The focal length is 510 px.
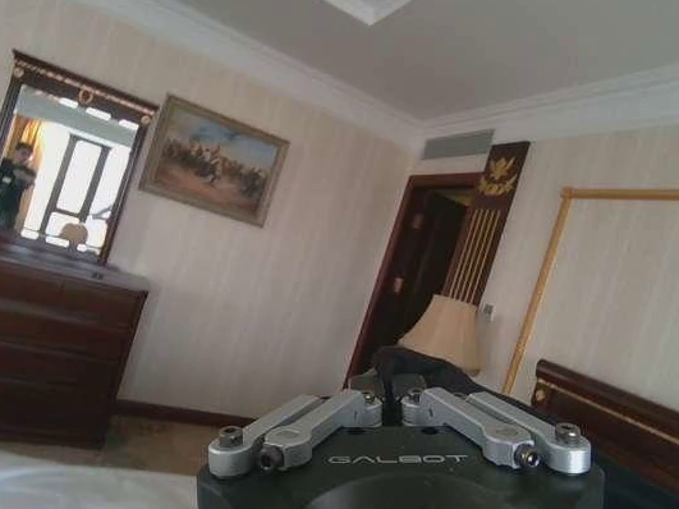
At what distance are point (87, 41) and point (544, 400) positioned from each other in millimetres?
2976

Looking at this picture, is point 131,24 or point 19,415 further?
point 131,24

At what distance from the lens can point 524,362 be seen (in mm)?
2282

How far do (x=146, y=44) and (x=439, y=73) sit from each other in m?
1.69

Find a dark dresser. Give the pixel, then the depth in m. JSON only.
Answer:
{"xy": [33, 338], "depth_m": 2.482}

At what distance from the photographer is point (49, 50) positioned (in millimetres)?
2777

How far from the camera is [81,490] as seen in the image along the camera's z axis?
119.0cm

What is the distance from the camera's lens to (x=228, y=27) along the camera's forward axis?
10.095ft

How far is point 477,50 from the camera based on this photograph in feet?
7.97

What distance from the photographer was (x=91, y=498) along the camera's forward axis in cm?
117.3

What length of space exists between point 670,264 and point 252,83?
252.4 cm

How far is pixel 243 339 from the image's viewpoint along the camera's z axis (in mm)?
3393

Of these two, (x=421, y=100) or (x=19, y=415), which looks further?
(x=421, y=100)

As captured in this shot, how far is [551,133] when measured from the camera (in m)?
2.56

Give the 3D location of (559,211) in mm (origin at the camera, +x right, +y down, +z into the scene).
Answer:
(1041, -203, 2358)

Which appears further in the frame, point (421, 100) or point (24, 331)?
point (421, 100)

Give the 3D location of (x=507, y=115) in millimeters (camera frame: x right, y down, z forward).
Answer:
(970, -804, 2908)
